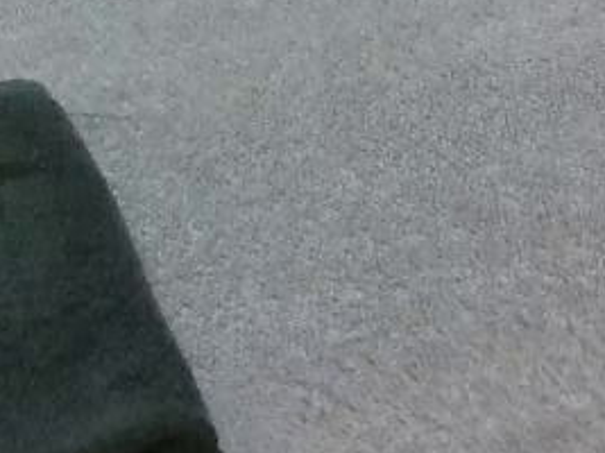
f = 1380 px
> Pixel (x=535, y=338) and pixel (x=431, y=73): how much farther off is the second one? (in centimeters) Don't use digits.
seven centimetres
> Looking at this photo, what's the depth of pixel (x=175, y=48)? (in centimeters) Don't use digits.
forty-seven centimetres
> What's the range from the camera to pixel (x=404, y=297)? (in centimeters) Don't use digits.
forty centimetres
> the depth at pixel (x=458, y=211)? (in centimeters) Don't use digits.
forty-one centimetres
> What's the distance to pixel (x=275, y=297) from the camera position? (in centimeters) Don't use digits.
forty centimetres
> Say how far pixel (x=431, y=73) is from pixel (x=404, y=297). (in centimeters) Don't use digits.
nine centimetres
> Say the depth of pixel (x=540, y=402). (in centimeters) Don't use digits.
thirty-seven centimetres
